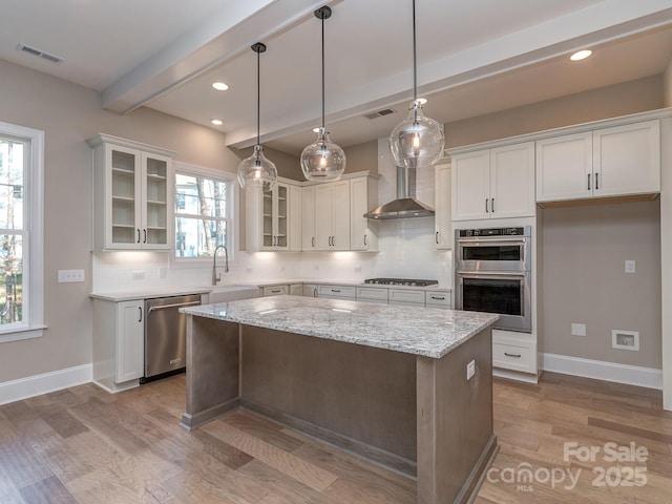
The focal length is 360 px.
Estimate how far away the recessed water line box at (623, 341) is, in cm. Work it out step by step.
Opposite edges: (611, 340), (639, 340)
True size ≈ 27.4 cm
Size in the image = 639 - 611 = 28 px
Depth = focal length * true size / size in the image = 360 * 27.4 / 28 = 352.3 cm
